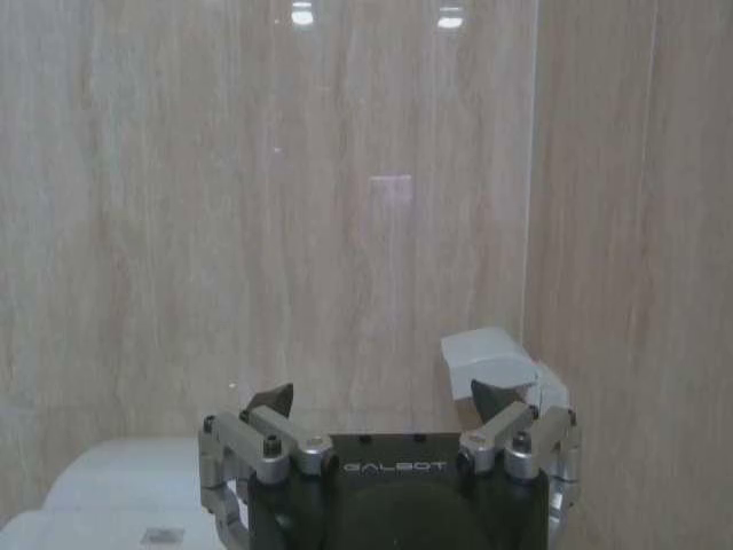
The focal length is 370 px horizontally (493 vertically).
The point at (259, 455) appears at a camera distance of thirteen centimetres.
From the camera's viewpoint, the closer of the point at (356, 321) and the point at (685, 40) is the point at (685, 40).
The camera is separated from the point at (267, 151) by sixty centimetres.
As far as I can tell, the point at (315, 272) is sixty-two centimetres from the camera.
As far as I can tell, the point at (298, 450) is thirteen centimetres from the camera.
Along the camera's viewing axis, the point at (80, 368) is sixty-three centimetres out.
